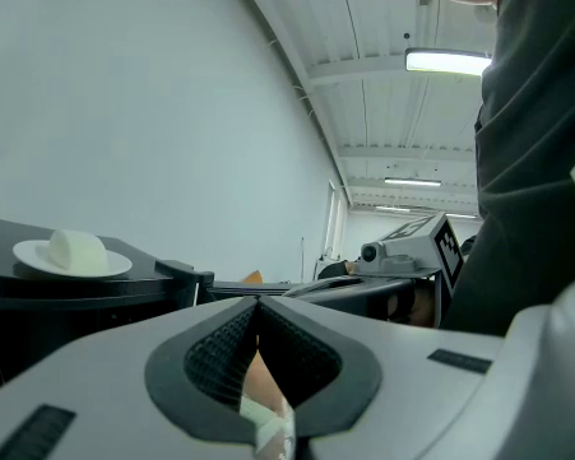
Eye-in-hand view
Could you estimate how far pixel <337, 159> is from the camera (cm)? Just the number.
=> 352.8
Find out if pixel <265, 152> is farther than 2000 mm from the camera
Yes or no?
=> no
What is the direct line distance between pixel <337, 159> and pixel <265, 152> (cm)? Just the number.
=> 248.0
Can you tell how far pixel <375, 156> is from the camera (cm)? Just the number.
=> 326.1
